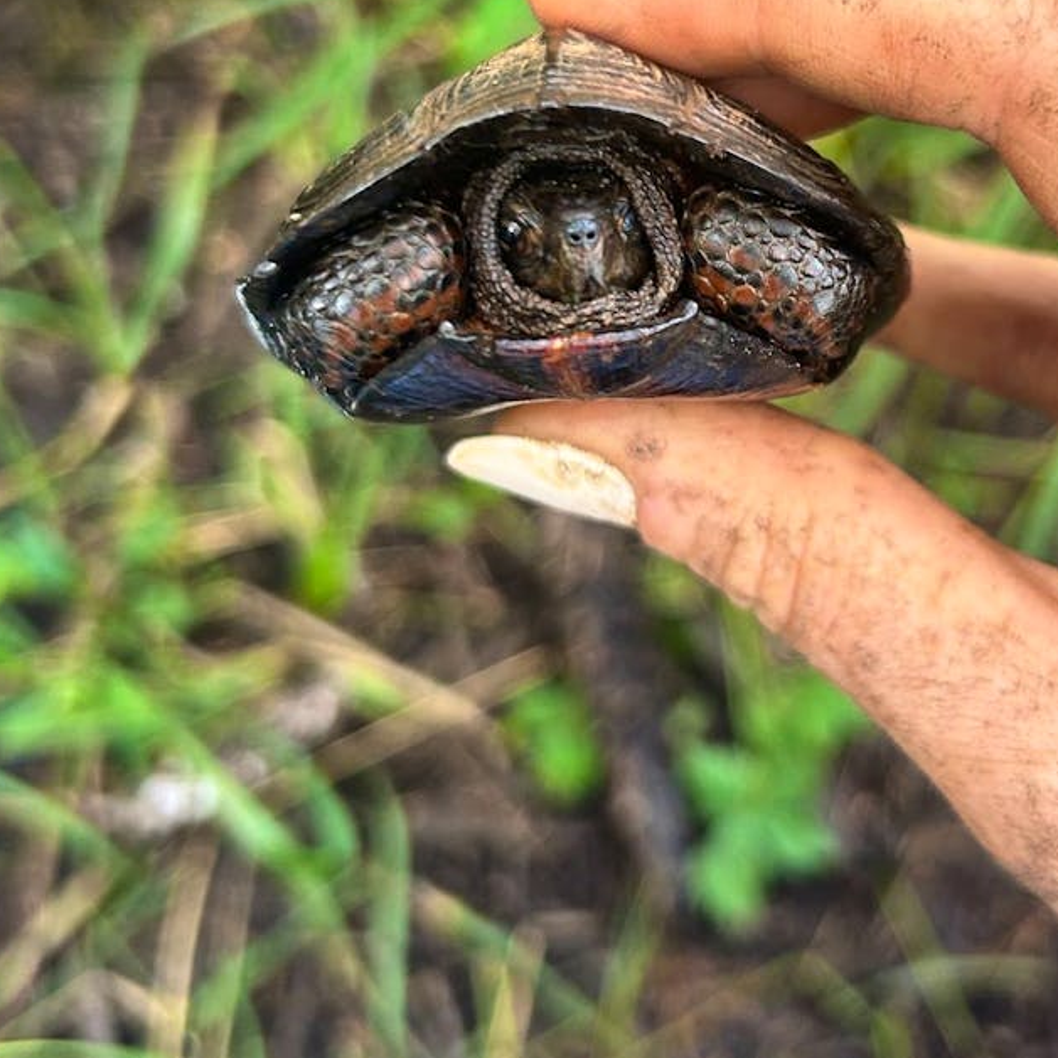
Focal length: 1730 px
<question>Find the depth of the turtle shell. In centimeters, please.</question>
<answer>15.6</answer>
